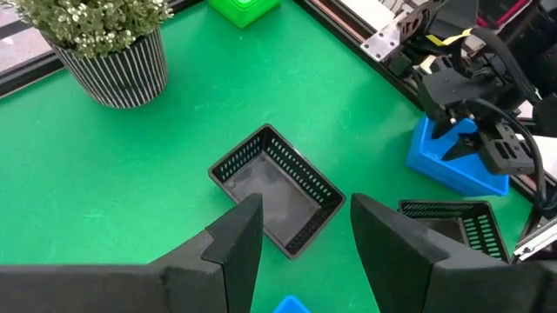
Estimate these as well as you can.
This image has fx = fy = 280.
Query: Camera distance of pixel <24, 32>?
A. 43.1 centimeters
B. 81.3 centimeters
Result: A
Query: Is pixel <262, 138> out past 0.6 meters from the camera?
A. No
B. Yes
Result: A
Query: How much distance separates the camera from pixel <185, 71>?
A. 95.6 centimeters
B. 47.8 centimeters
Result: B
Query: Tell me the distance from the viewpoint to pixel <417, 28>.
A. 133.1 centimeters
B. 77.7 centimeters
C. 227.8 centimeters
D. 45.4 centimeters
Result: D
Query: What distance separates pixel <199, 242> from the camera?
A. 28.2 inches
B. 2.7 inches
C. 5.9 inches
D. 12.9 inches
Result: B
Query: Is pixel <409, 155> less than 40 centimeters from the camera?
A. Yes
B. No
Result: B
